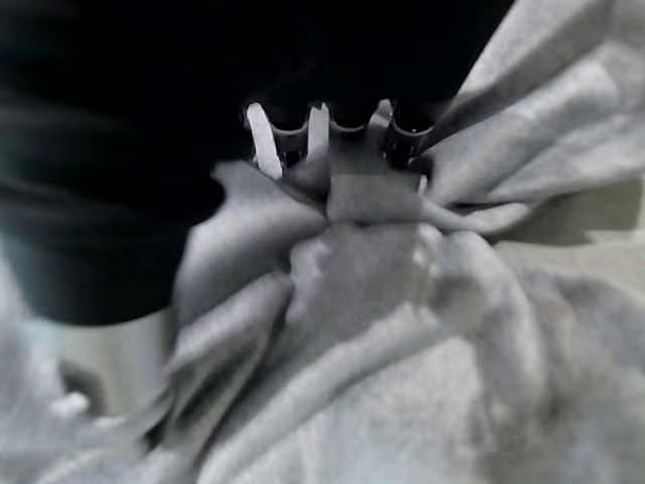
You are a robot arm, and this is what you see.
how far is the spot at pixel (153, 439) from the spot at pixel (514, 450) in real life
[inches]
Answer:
Around 4.8 inches.
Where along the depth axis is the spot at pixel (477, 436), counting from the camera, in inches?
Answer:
Around 4.2 inches.
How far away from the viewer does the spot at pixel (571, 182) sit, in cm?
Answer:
Around 11.4 centimetres.
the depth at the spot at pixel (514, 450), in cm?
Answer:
Around 10.7 centimetres.
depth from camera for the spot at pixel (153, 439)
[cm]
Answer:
Around 11.0 centimetres.
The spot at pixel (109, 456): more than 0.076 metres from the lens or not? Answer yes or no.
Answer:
Yes.
